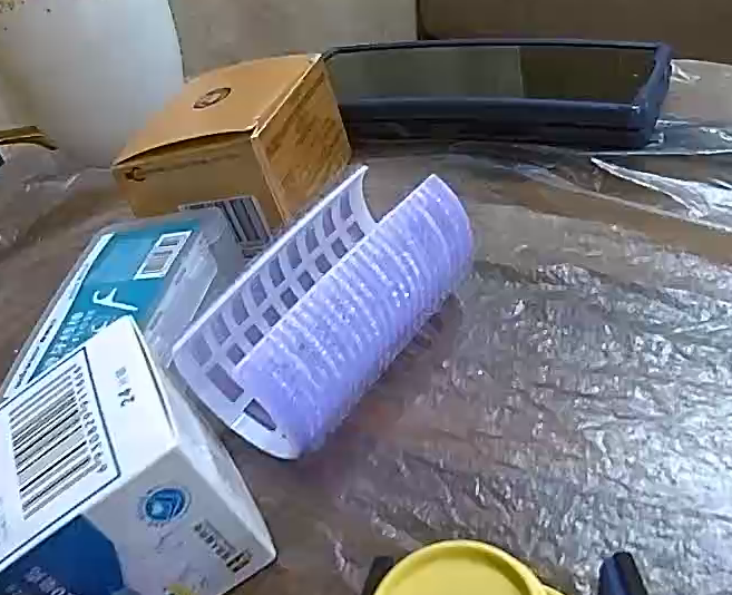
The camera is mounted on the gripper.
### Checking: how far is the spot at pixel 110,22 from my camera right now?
279 mm

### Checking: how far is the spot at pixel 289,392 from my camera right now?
140 mm

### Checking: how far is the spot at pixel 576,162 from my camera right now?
213 mm

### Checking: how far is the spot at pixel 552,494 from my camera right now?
134 mm

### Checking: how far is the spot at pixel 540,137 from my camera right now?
222 mm

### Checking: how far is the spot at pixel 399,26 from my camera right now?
1568 mm

